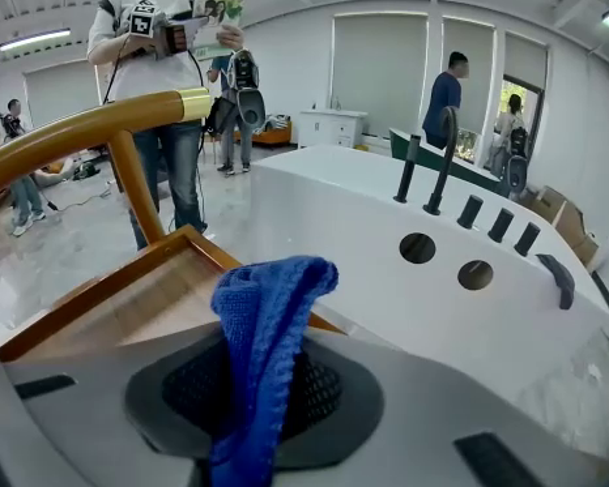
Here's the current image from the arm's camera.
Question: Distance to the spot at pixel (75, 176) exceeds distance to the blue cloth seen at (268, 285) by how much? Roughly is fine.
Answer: Around 1702 mm

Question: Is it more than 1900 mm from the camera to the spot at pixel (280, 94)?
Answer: Yes

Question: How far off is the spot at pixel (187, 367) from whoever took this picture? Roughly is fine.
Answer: Around 59 mm

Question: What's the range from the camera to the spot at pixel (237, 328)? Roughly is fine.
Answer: Around 80 mm

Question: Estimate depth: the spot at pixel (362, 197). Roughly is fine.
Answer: Around 618 mm

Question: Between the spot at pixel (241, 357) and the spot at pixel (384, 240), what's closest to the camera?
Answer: The spot at pixel (241, 357)

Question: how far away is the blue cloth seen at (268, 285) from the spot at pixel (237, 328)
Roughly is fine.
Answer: Around 23 mm

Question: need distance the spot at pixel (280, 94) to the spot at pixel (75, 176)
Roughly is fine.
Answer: Around 4089 mm

